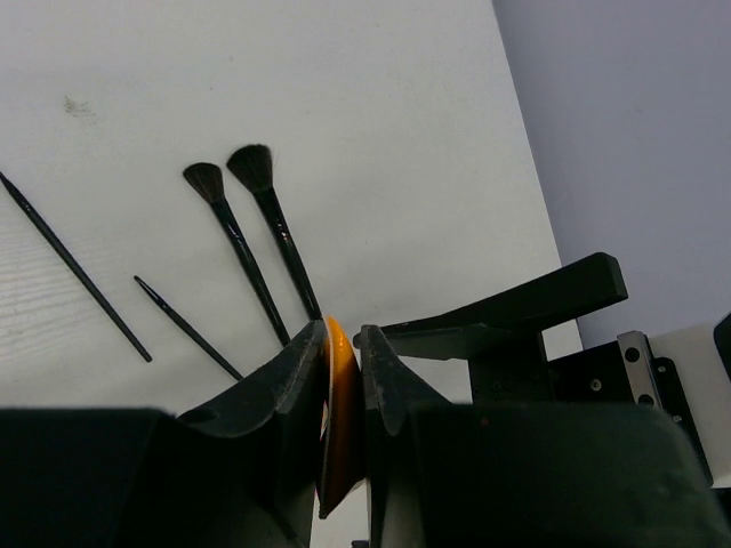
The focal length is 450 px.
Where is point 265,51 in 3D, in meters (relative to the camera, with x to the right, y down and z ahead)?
(-0.089, -0.215, 0.416)

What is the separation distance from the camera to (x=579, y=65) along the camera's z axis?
0.67 m

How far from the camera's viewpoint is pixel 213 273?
359 millimetres

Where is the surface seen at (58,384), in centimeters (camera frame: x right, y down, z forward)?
(-19.6, 6.7, 28.6)

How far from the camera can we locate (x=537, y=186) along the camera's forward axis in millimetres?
699

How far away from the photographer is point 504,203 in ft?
2.08

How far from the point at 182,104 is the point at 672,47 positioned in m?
0.63

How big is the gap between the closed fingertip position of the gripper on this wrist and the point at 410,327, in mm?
69

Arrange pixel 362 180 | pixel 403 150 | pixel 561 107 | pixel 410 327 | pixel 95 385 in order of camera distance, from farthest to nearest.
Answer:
pixel 561 107, pixel 403 150, pixel 362 180, pixel 95 385, pixel 410 327

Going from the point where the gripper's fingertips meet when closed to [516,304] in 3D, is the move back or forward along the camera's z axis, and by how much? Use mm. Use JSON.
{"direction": "forward", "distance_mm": 55}

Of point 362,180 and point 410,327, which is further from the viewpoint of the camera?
point 362,180

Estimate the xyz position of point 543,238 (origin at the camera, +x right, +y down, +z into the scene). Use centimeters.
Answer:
(28.2, -6.7, 69.0)

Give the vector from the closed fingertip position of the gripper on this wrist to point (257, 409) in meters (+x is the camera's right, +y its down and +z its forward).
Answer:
(-0.012, 0.005, -0.072)

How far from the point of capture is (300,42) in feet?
1.45

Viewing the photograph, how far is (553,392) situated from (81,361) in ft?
0.95

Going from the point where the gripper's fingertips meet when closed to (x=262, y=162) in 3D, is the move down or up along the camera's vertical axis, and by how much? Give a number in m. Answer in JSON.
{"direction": "up", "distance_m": 0.119}

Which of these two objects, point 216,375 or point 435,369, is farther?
point 435,369

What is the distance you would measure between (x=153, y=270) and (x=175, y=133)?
0.11 meters

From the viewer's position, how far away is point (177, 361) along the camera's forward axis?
33.4 cm

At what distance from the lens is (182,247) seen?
1.134 feet

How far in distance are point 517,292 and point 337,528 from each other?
0.31 metres

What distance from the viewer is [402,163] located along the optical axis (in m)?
0.51

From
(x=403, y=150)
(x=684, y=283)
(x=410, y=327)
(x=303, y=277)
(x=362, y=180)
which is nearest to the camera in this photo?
(x=410, y=327)

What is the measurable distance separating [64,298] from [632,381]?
0.33 metres

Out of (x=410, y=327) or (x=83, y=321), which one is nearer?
(x=410, y=327)

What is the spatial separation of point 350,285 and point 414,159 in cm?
18.5

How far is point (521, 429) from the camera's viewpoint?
0.03 meters
